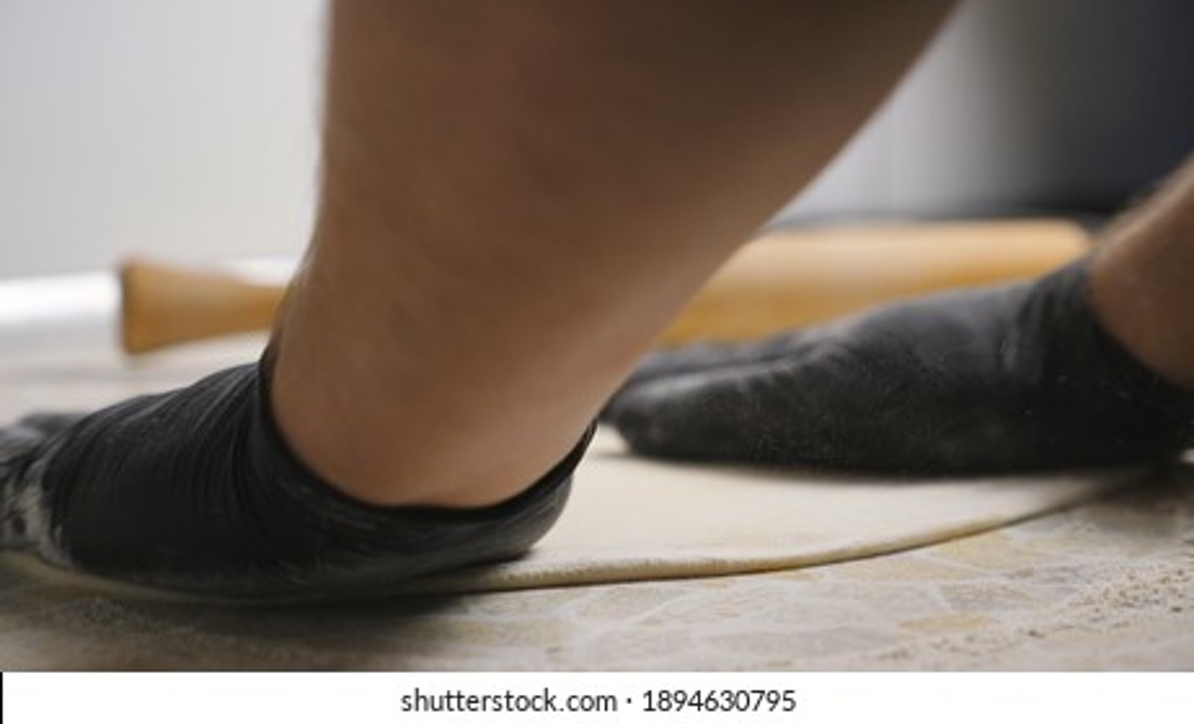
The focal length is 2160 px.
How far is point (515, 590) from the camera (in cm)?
53.2
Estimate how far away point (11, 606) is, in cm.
53.1
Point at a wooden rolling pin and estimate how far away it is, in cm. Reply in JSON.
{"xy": [712, 314], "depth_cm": 80.7}
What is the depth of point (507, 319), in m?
0.457
